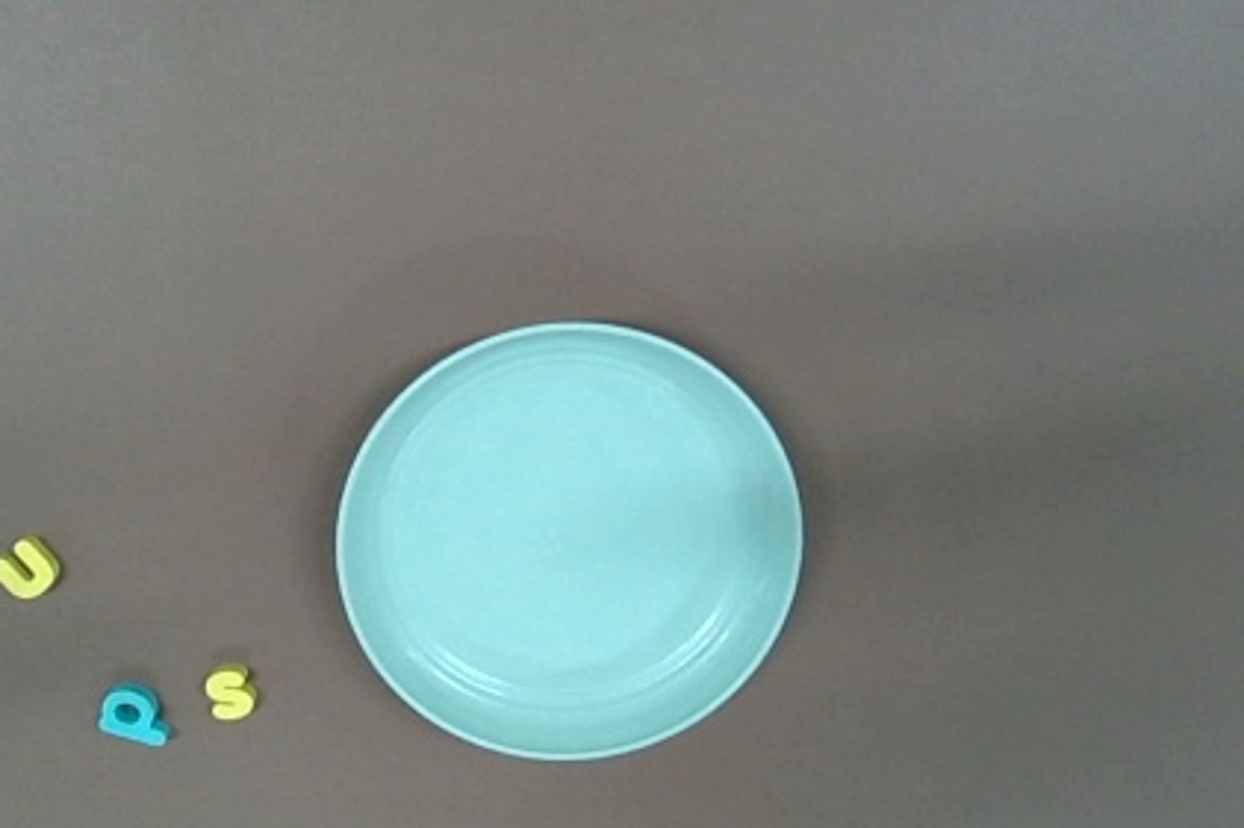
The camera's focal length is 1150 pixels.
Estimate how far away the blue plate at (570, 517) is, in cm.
48.6
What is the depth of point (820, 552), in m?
0.511
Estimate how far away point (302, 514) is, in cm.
50.3
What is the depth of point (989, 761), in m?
0.544
